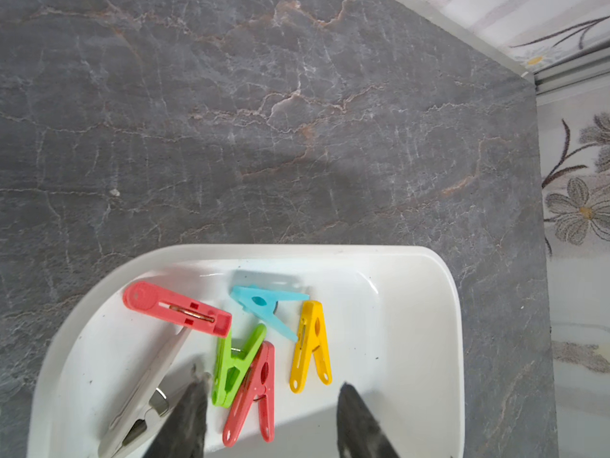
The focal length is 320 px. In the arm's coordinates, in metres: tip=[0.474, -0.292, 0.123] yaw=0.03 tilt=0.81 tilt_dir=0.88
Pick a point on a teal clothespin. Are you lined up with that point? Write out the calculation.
Teal clothespin: at (256, 299)
Where the gripper would land if it went straight down: (165, 329)
Error right in the image ~ 0.054 m
Error up in the image ~ 0.011 m
Image right, in the arm's axes = (cos(yaw), sin(yaw)) = (cos(0.03), sin(0.03)) = (1.000, 0.030)
Image up, in the arm's axes = (-sin(yaw), cos(yaw)) = (-0.030, 1.000)
Move = error right * image right + error up * image up = 0.054 * (1.000, 0.030) + 0.011 * (-0.030, 1.000) = (0.054, 0.013) m
Target = tip + move = (0.474, -0.292) + (0.054, 0.013) = (0.528, -0.279) m
Distance to move = sqrt(0.054**2 + 0.013**2) = 0.056 m
Lined up (within 0.02 m)? 0.056 >= 0.02, so no
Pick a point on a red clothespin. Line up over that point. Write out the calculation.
Red clothespin: at (147, 297)
Where the gripper would land if it went straight down: (165, 329)
Error right in the image ~ -0.017 m
Error up in the image ~ 0.020 m
Image right, in the arm's axes = (cos(yaw), sin(yaw)) = (cos(0.03), sin(0.03)) = (1.000, 0.030)
Image up, in the arm's axes = (-sin(yaw), cos(yaw)) = (-0.030, 1.000)
Move = error right * image right + error up * image up = -0.017 * (1.000, 0.030) + 0.020 * (-0.030, 1.000) = (-0.018, 0.019) m
Target = tip + move = (0.474, -0.292) + (-0.018, 0.019) = (0.456, -0.273) m
Distance to move = sqrt((-0.018)**2 + 0.019**2) = 0.026 m
Already lined up (within 0.02 m)? 0.026 >= 0.02, so no
